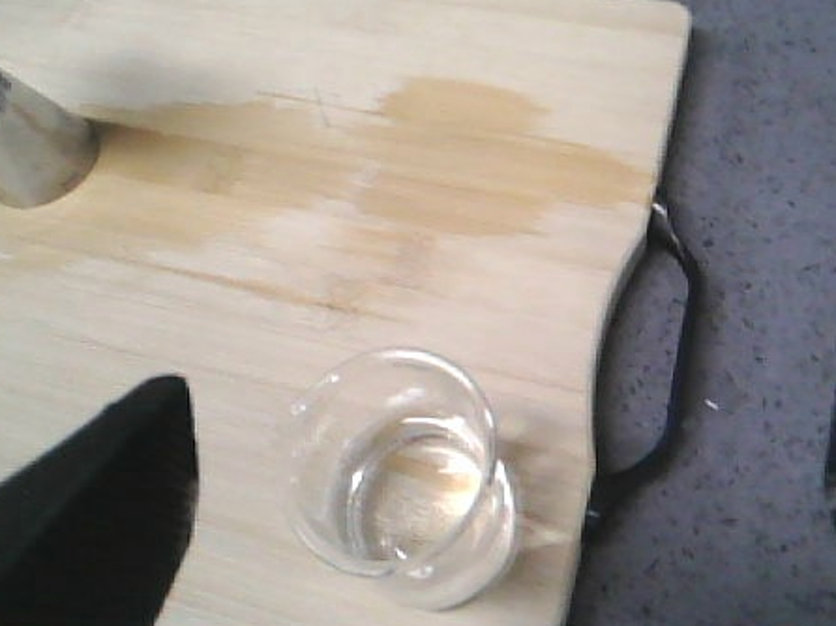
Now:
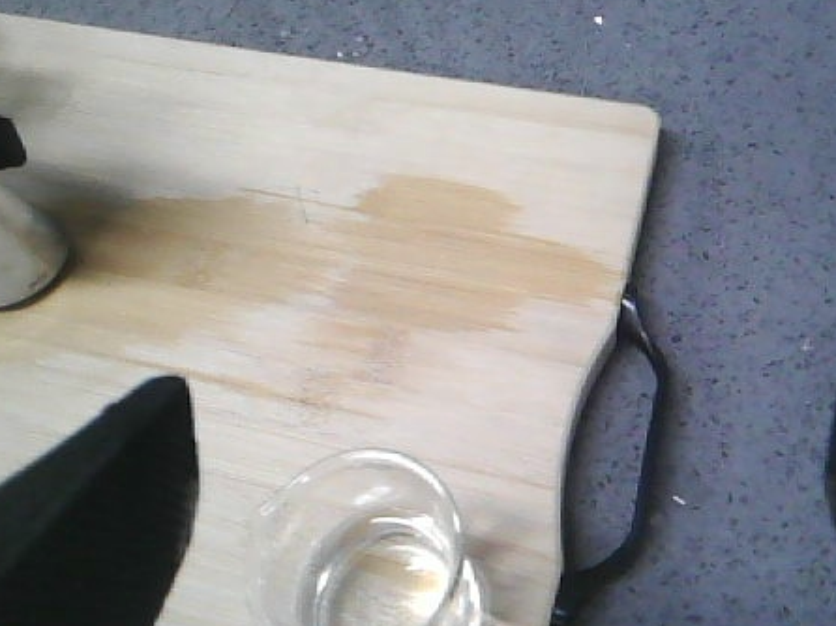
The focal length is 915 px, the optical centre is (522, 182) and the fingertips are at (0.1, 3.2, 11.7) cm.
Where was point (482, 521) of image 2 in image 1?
[513, 424]
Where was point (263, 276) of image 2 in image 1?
[285, 181]
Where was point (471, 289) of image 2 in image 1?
[497, 194]
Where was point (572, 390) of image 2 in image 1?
[602, 295]
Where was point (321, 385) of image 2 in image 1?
[348, 290]
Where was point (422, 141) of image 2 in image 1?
[444, 42]
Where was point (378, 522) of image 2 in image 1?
[409, 422]
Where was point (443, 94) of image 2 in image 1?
out of view
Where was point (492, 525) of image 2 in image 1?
[523, 428]
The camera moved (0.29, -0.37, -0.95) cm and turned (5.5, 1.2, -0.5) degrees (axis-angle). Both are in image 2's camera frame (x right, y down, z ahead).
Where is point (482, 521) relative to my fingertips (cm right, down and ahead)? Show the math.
Same point in image 1: (513, 424)
Lens distortion: small
Without the rotation = (513, 424) rotated by (-5.5, -1.2, 0.5) degrees = (491, 521)
Parallax in x = 491 − 482 = 9 px, too small to triangulate
Depth by eye ≈ 26.7 cm
Right of the camera = (x − centre x) × depth / focal length = (482 − 522) × 26.7 / 915 = -1.2 cm
Down from the camera = (y − centre y) × depth / focal length = (521 − 182) × 26.7 / 915 = 9.9 cm
Offset = (right, down, depth) − fingertips = (-1.2, 9.9, 26.7) − (0.1, 3.2, 11.7) = (-1.3, 6.7, 15.0) cm
Between the fingers? no
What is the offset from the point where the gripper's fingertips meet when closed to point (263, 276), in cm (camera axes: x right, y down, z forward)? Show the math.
Same point in image 1: (285, 181)
Lens distortion: small
Without the rotation = (285, 181) rotated by (-5.5, -1.2, 0.5) degrees = (263, 267)
Parallax in y = 267 − 276 = -9 px, too small to triangulate
Depth by eye ≈ 32.6 cm
Right of the camera = (x − centre x) × depth / focal length = (263 − 522) × 32.6 / 915 = -9.2 cm
Down from the camera = (y − centre y) × depth / focal length = (276 − 182) × 32.6 / 915 = 3.3 cm
Offset = (right, down, depth) − fingertips = (-9.2, 3.3, 32.6) − (0.1, 3.2, 11.7) = (-9.3, 0.1, 20.9) cm
Between the fingers? no
